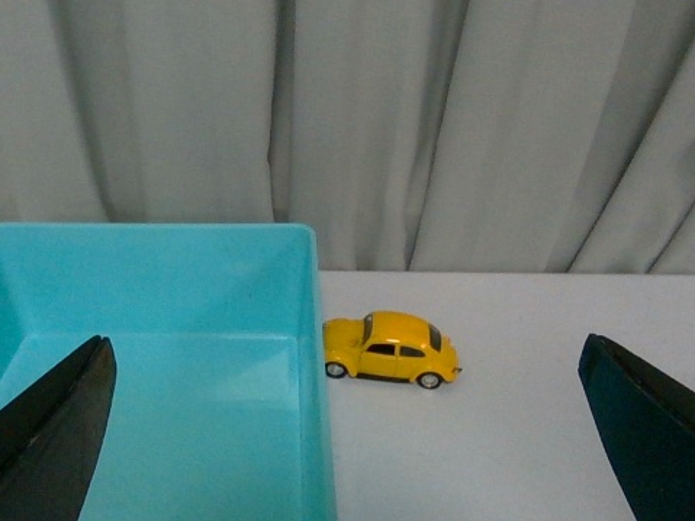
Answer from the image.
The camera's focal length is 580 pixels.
(1) with the gripper stationary, does the toy need to move left to line up with it?
a. No
b. Yes
Solution: b
(2) For a robot that picked up the turquoise bin seen at (215, 468), which way would it carry it to reach the toy, left or right in the frame?
a. right
b. left
Solution: a
(3) To head to the toy, should the turquoise bin seen at (215, 468) move down or up in the image?
a. down
b. up
Solution: b
(4) Quick check: if the gripper pushes 40cm straight ahead, do the fingertips go beyond the turquoise bin seen at (215, 468)?
a. No
b. Yes
Solution: b
